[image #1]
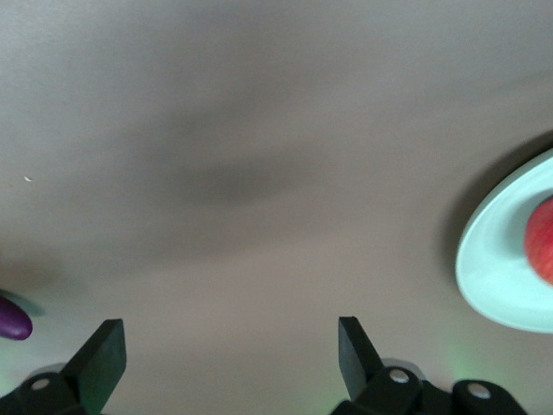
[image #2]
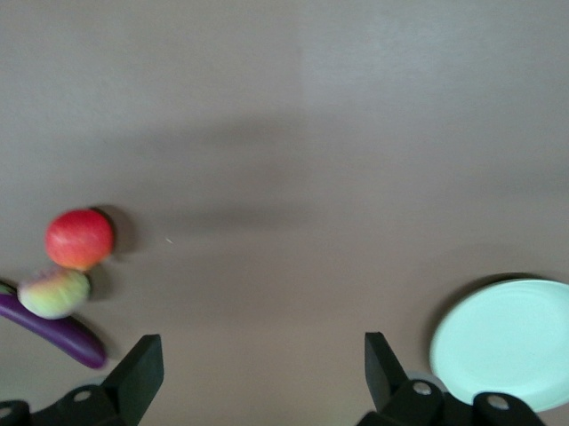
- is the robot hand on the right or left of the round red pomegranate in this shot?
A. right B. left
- A
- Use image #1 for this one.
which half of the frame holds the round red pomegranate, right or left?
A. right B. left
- A
